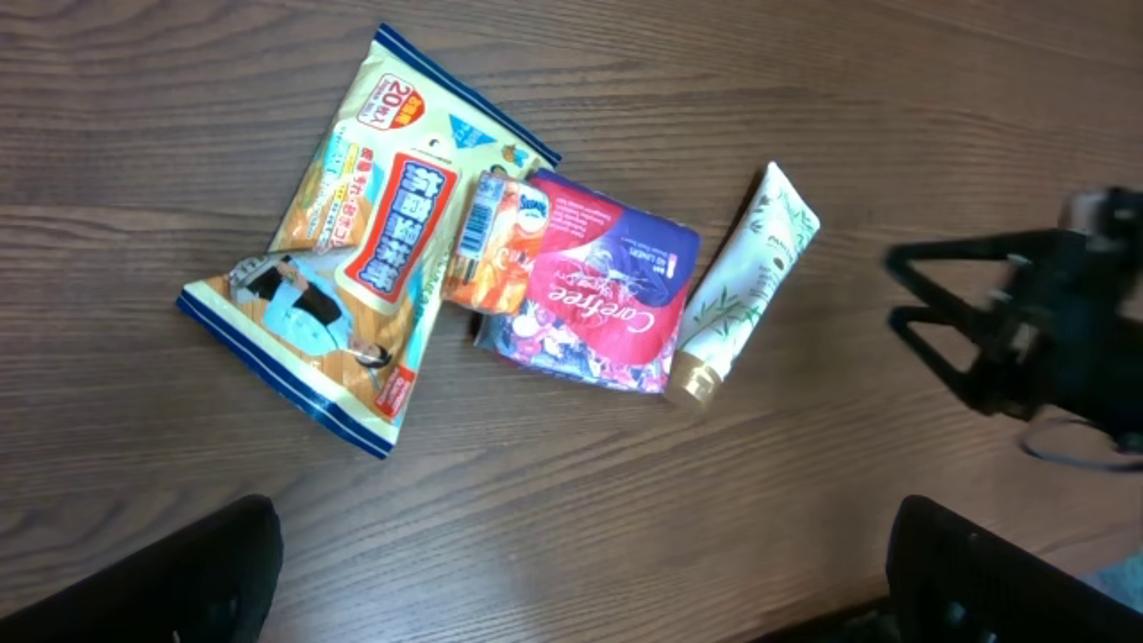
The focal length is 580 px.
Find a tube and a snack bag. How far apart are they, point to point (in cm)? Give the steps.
Tube: pixel (775, 231), depth ≈ 46.8 cm
Snack bag: pixel (318, 309), depth ≈ 31.8 cm
Difference across the image ≈ 31.1 cm
Depth difference = 46.8 − 31.8 = 15.0 cm
Total distance = √(difference across the image² + depth difference²) = √(31.1² + 15.0²) = 34.5 cm
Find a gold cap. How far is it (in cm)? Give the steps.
Pixel: (692, 386)
Edges: (671, 373), (713, 394)
Apparent span = √((713 − 671)² + (394 − 373)²) = 47 px
Actual span ≈ 3.4 cm
Distance = focal length × actual span / apparent span = 580 × 3.4 / 47 = 42.0 cm
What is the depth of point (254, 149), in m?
0.342
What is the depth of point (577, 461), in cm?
43.6
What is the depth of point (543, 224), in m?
0.342
